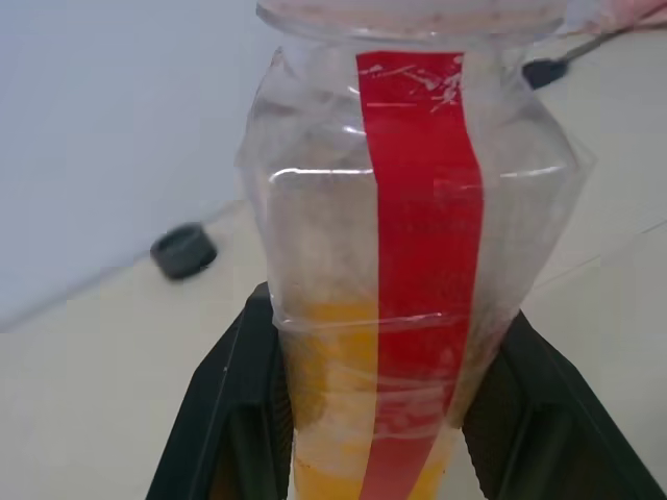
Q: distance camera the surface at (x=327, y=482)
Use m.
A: The surface at (x=327, y=482) has a depth from the camera of 0.078 m.
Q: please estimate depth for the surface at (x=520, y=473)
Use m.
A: The surface at (x=520, y=473) lies at roughly 0.063 m from the camera.
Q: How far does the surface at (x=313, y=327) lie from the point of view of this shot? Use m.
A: As far as I can tell, the surface at (x=313, y=327) is 0.062 m from the camera.
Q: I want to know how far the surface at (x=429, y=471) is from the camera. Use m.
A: The depth of the surface at (x=429, y=471) is 0.076 m.
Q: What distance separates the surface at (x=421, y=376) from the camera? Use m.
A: The camera sees the surface at (x=421, y=376) at a depth of 0.063 m.
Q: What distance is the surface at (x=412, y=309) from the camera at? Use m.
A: The scene depth at the surface at (x=412, y=309) is 0.059 m.
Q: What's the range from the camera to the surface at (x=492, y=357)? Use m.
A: In this image, the depth of the surface at (x=492, y=357) is roughly 0.066 m.
